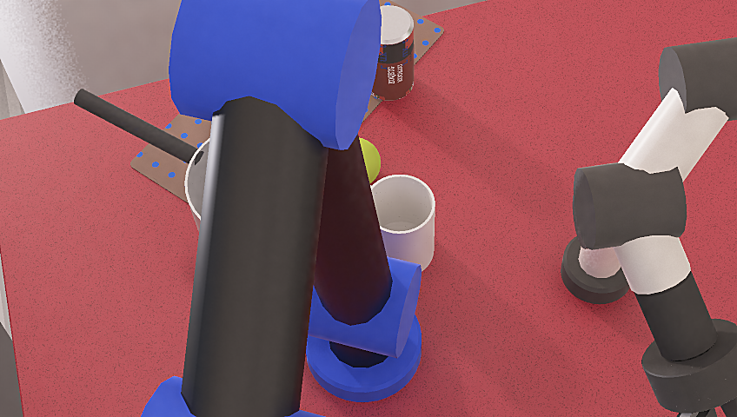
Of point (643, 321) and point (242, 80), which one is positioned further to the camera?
point (643, 321)

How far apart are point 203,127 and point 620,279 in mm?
579

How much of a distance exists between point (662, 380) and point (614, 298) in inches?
17.63

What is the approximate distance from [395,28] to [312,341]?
41.6 cm

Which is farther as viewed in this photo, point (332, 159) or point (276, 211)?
point (332, 159)

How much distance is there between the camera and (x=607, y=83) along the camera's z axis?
1.581 meters

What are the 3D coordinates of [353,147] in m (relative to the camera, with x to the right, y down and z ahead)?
(-0.011, -0.046, 0.878)

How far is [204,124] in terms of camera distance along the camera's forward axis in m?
1.564

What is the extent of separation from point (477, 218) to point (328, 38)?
777mm

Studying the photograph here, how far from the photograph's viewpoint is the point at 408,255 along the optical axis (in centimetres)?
138.6

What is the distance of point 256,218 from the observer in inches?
29.00

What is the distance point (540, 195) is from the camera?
1487 millimetres

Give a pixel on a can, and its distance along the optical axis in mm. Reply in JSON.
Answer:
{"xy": [395, 55], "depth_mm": 1493}

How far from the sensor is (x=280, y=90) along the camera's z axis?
0.730 metres

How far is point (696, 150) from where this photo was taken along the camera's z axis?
91.0 cm

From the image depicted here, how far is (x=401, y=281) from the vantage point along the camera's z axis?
4.018 ft

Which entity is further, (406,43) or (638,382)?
(406,43)

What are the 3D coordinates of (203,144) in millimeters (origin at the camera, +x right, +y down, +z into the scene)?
(-200, -78, 1428)
